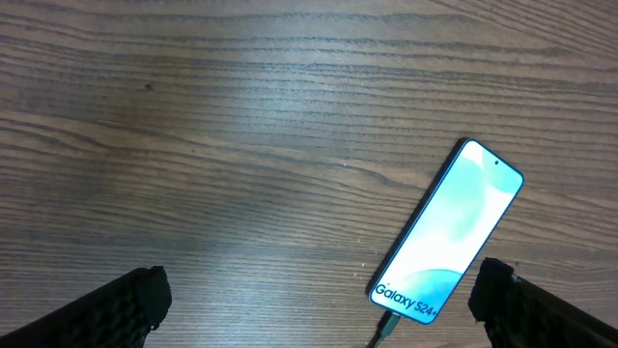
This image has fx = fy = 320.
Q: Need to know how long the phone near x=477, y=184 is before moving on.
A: About 0.155 m, I think.
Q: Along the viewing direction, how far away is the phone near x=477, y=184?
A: Its depth is about 0.256 m.
